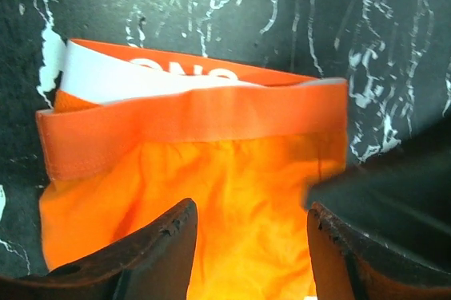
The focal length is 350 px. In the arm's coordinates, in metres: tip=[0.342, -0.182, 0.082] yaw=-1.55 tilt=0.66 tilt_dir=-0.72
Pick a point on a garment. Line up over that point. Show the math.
Garment: at (171, 127)
Spot straight below the gripper: (205, 161)
Gap right in the picture ≈ -0.017 m
Gap up in the picture ≈ 0.022 m
Picture right, in the arm's axes = (cos(yaw), sin(yaw)) = (cos(-1.55), sin(-1.55)) = (0.021, -1.000)
Picture up, in the arm's axes = (-sin(yaw), cos(yaw)) = (1.000, 0.021)
Move = gap right × picture right + gap up × picture up = -0.017 × (0.021, -1.000) + 0.022 × (1.000, 0.021) = (0.022, 0.017) m
Goal = tip + move = (0.342, -0.182) + (0.022, 0.017) = (0.364, -0.165) m
Length of the move = √(0.022² + 0.017²) = 0.028 m
Lined up before the move (within 0.02 m)? 0.028 ≥ 0.02, so no
